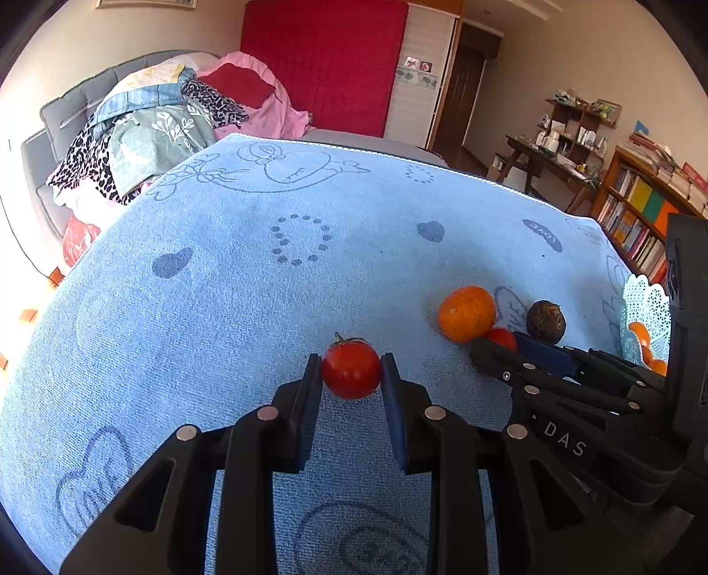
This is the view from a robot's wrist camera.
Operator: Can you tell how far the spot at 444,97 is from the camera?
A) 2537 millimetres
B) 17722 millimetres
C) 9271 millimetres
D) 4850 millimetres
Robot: A)
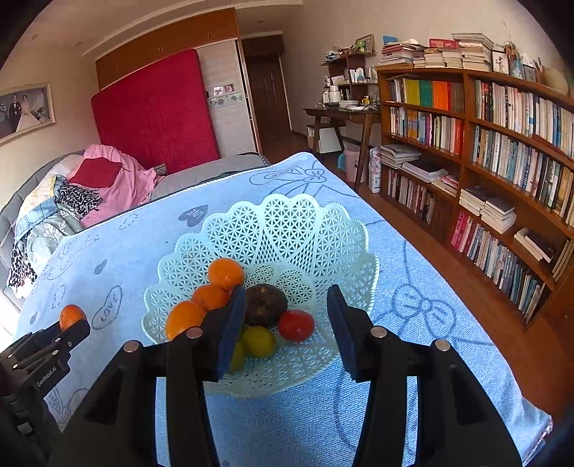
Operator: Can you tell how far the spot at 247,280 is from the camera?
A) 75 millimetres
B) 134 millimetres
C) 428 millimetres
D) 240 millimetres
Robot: D)
